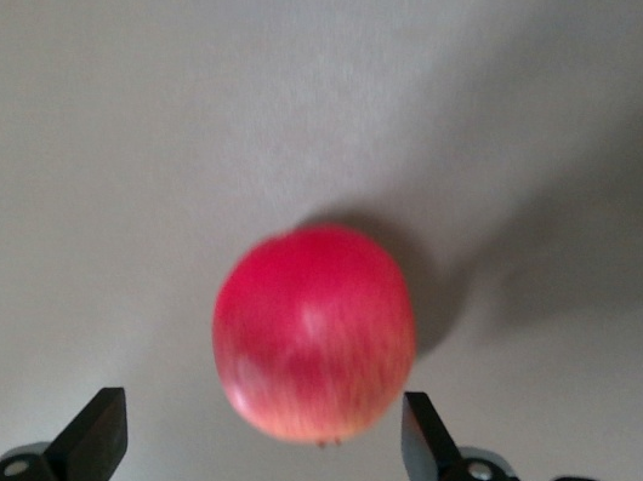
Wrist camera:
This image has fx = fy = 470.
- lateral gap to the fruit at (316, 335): right by 0.016 metres
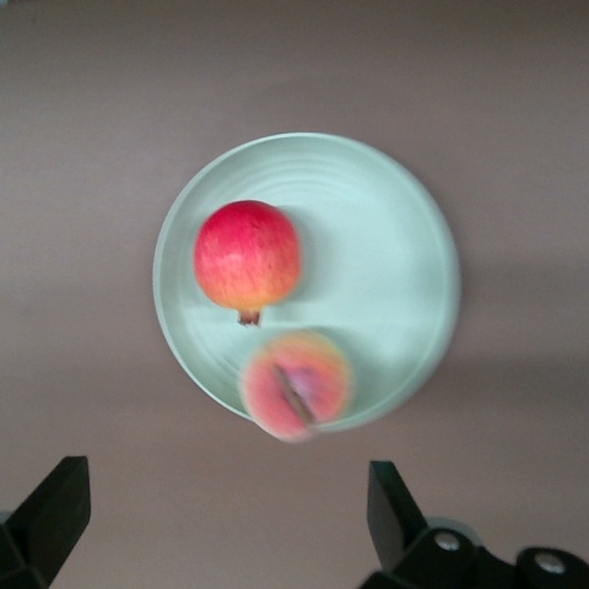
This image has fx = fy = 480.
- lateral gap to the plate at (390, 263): right by 0.108 metres
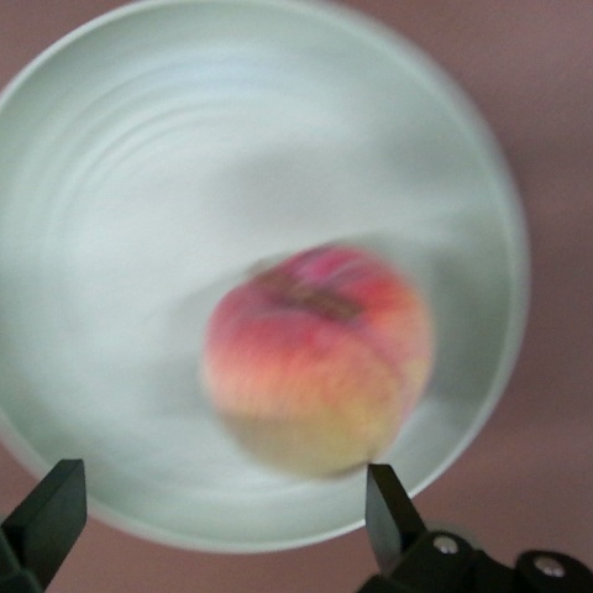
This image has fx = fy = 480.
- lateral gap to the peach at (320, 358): right by 0.032 metres
